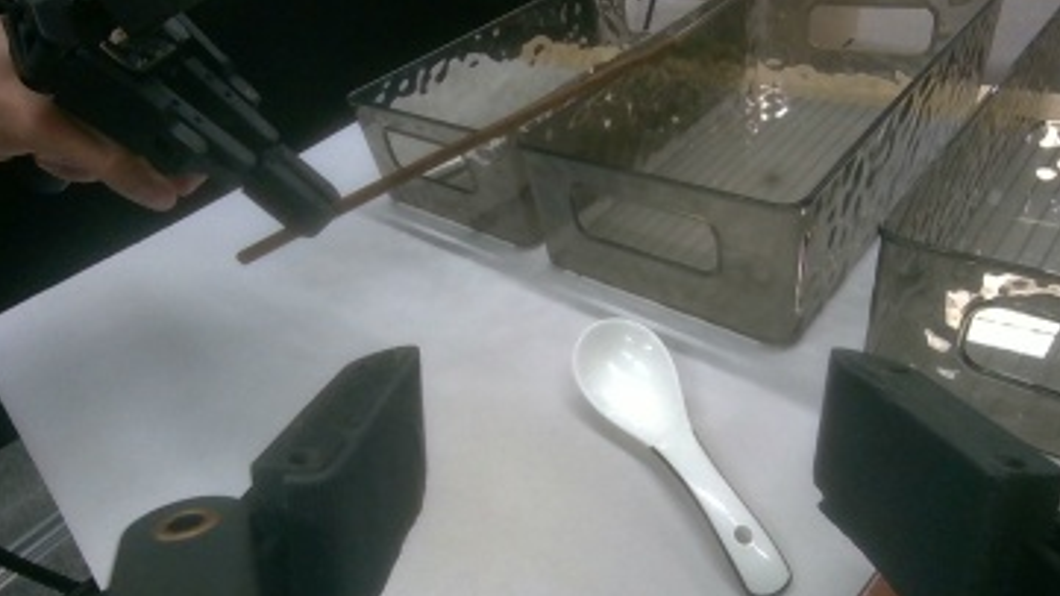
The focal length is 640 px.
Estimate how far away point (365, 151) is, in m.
0.539
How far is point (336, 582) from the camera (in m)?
0.068
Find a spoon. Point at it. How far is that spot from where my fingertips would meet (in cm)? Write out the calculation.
Where the fingertips would meet: pixel (613, 381), depth ~ 11.2 cm
Spoon: pixel (621, 359), depth ~ 28.7 cm
Forward = object depth - fingertip depth = 28.7 - 11.2 = 17.5 cm
Right of the fingertips ~ 1.7 cm
Down from the fingertips ~ 0.1 cm
Straight-line distance = sqrt(forward**2 + right**2 + down**2) = sqrt(17.5**2 + 1.7**2 + 0.1**2) = 17.6 cm
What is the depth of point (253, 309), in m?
0.399
